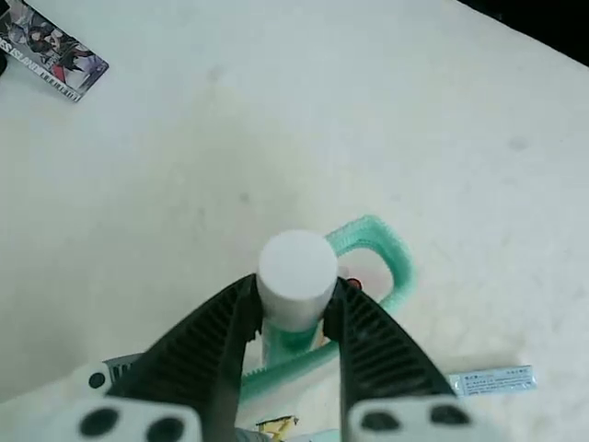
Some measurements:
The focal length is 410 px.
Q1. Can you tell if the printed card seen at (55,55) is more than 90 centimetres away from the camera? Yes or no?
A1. No

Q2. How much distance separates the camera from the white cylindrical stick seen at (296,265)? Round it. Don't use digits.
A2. Twelve centimetres

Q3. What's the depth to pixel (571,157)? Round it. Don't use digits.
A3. Thirty-six centimetres

